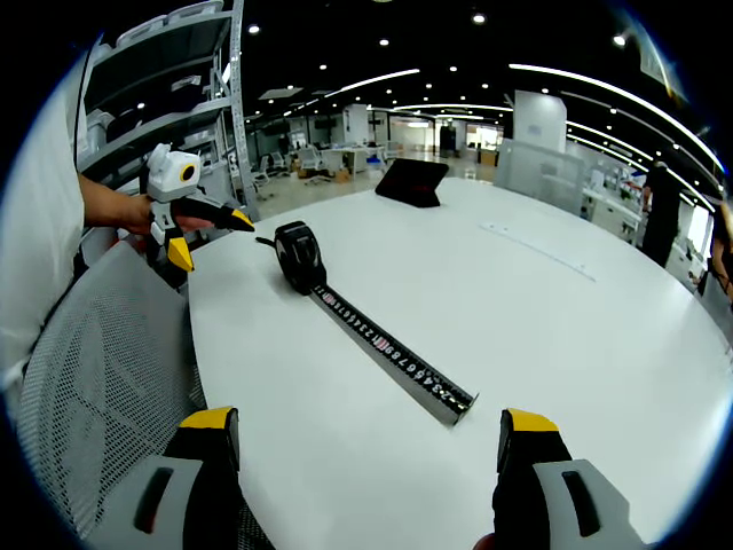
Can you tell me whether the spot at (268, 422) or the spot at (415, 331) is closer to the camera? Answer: spot at (268, 422)
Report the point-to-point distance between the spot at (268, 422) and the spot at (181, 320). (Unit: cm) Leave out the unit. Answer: 25.0
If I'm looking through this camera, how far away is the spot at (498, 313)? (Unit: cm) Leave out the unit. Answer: 26.0
